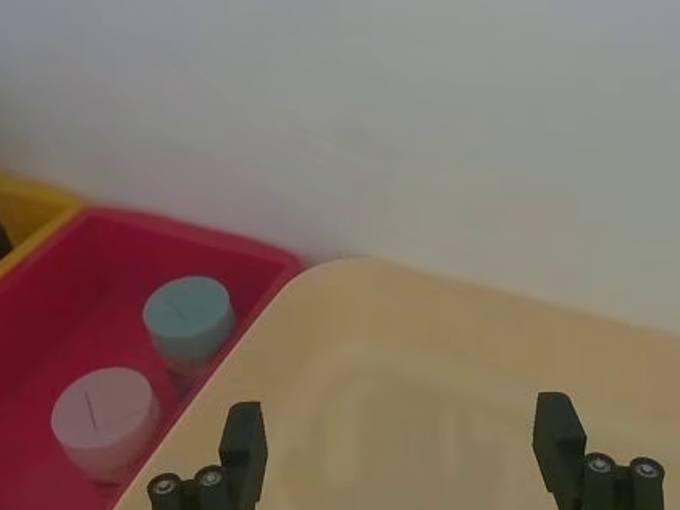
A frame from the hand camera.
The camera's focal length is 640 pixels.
Operator: Give the depth of the spot at pixel (412, 455) relative to the camera. Measure in metres. Leave out the unit.
Robot: 0.38
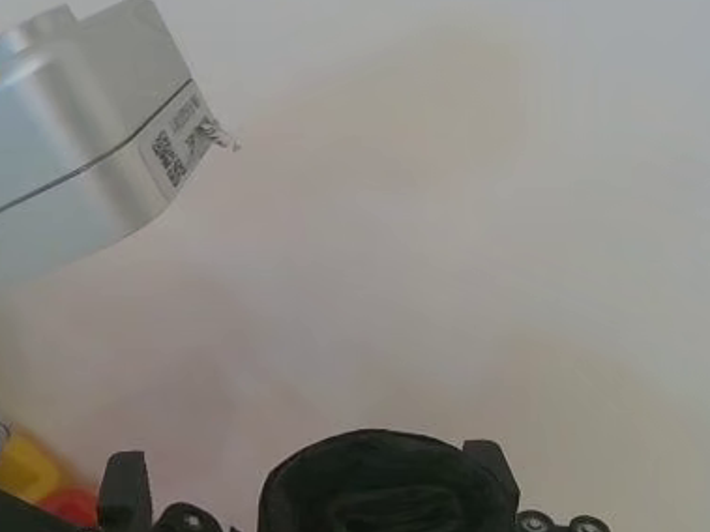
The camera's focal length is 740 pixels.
Operator: Give the depth of the spot at pixel (356, 349) relative to the camera. Measure in metres. Leave out the unit.
Robot: 0.28
